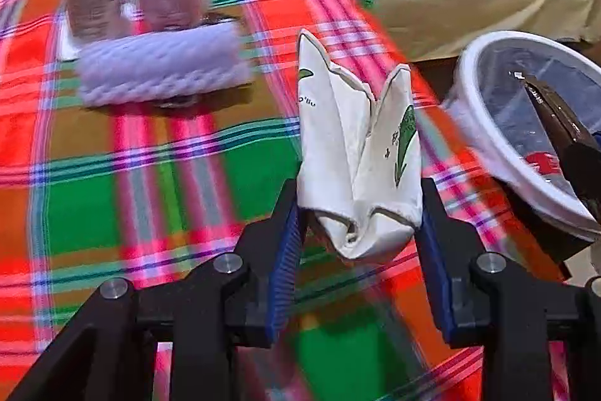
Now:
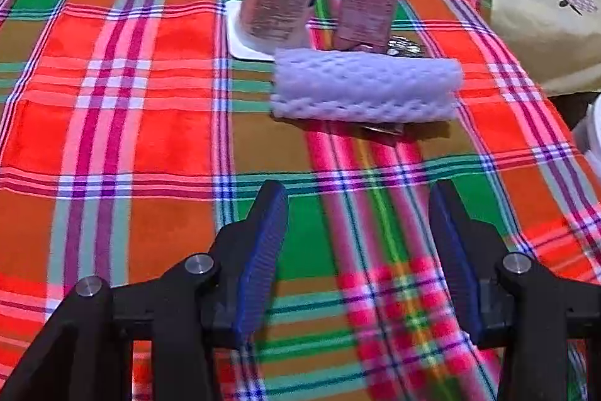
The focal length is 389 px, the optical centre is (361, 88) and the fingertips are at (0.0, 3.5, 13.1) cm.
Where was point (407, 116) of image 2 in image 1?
[191, 87]
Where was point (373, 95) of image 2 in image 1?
[155, 72]
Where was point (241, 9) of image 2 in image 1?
[65, 15]
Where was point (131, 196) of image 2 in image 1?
out of view
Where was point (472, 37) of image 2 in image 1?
[305, 0]
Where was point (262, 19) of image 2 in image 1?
[76, 21]
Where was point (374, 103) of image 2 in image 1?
[158, 80]
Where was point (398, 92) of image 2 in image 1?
[177, 65]
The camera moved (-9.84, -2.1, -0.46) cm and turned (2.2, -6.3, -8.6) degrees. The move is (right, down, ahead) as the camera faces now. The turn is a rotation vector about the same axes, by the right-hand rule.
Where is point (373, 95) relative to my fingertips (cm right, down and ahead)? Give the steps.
Match in image 1: (155, 72)
Lens distortion: too large to triangulate
Depth ≈ 21.3 cm
Right of the camera = (x − centre x) × depth ÷ focal length = (373 − 361) × 21.3 ÷ 389 = 0.7 cm
Down from the camera = (y − centre y) × depth ÷ focal length = (95 − 88) × 21.3 ÷ 389 = 0.4 cm
From the fingertips = (right, down, depth) − fingertips = (0.7, 0.4, 21.3) − (0.0, 3.5, 13.1) = (0.7, -3.1, 8.2) cm
Between the fingers? no
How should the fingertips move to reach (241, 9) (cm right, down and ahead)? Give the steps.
Match in image 1: (65, 15)
Lens distortion: too large to triangulate
Depth ≈ 24.2 cm
Right of the camera ≈ -7.8 cm
Down from the camera ≈ -5.2 cm
From the fingertips = (right, down, depth) − fingertips = (-7.8, -5.2, 24.2) − (0.0, 3.5, 13.1) = (-7.8, -8.7, 11.1) cm
Between the fingers? no
